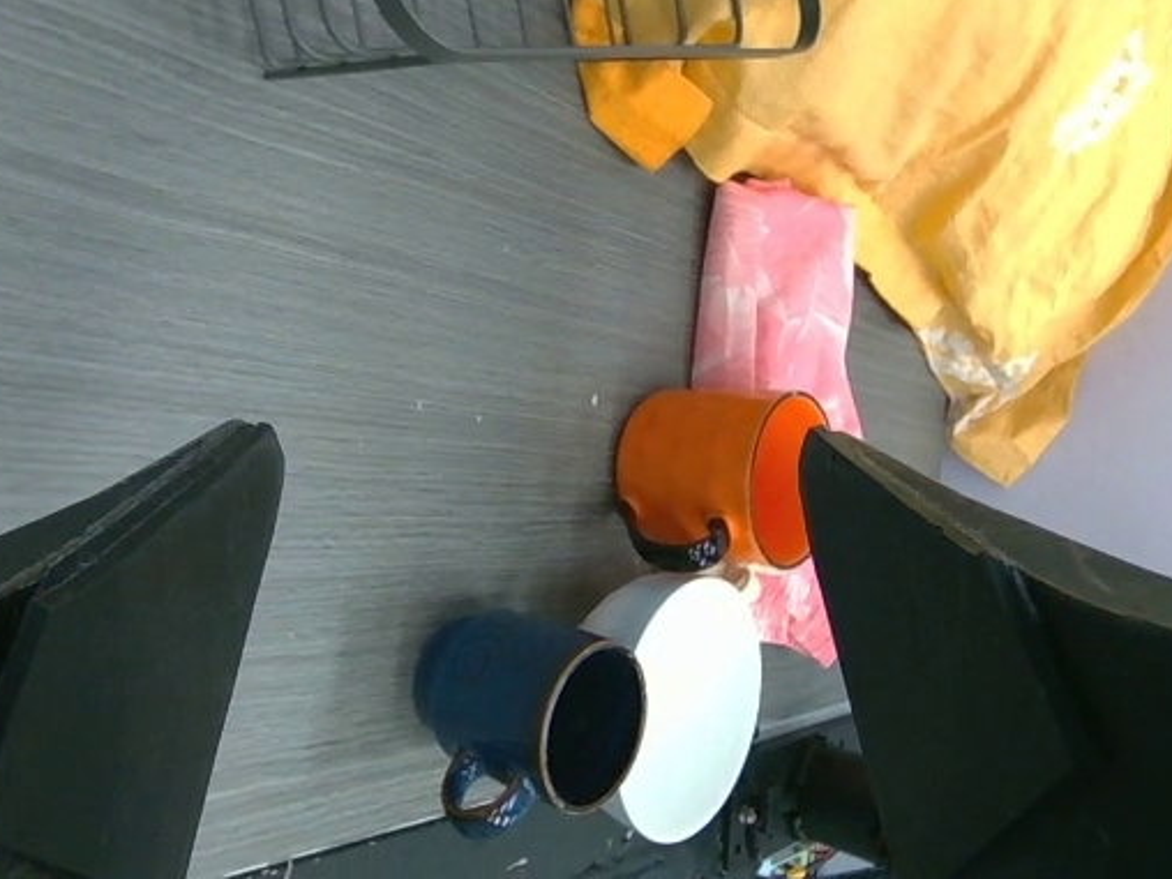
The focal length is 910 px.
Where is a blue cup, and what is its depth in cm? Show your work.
Pixel: (534, 704)
Edge pixels: (436, 737), (642, 686)
Span in pixels = √((642 - 436)² + (737 - 686)²) = 212 px
Real span ≈ 8.4 cm
Depth = focal length · real span / span in pixels = 910 · 8.4 / 212 = 36.1 cm
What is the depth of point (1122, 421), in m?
0.801
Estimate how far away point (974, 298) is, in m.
0.718
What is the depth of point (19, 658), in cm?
7.6
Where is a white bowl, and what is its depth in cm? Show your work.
Pixel: (686, 626)
Edge pixels: (665, 576), (694, 831)
Span in pixels = √((694 - 665)² + (831 - 576)²) = 257 px
Real span ≈ 12.1 cm
Depth = focal length · real span / span in pixels = 910 · 12.1 / 257 = 42.8 cm
